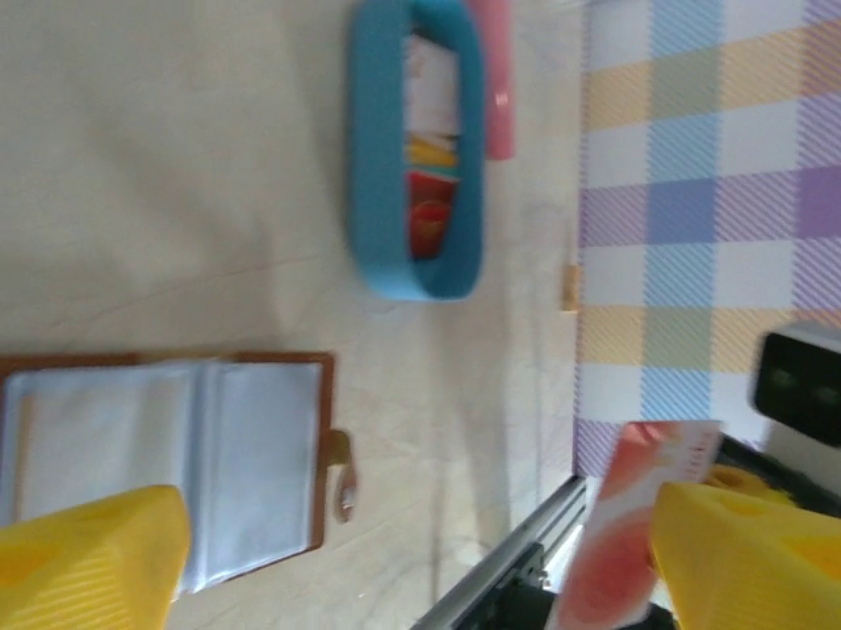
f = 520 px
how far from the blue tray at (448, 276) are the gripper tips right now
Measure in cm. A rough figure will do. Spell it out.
Twenty-eight centimetres.
